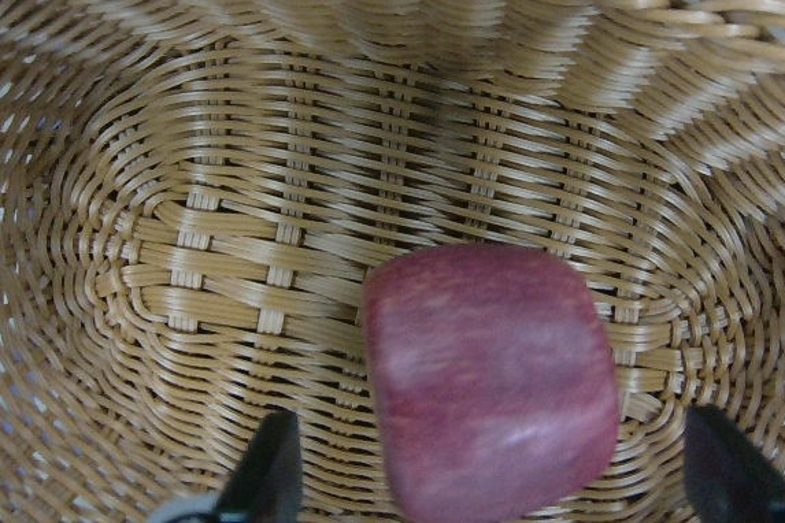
Measured in the wrist cam image, the apple's vertical distance from the end effector's aim line is 9 mm up.
The apple lies ahead of the gripper tips, along the gripper axis, by 12 mm.
